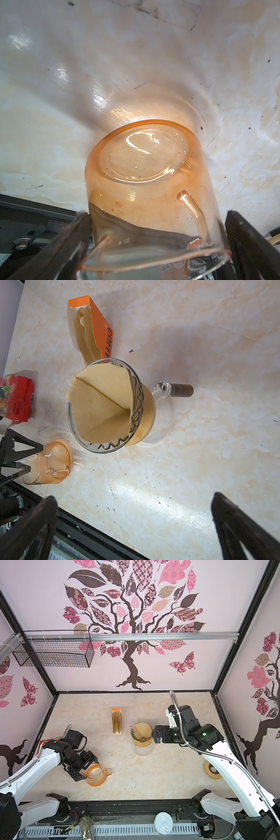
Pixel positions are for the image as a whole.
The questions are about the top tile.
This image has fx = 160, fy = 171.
the orange cup @ (143, 155) left-right relation to gripper - Left.
depth to the orange cup @ (143, 155) - 0.140m.
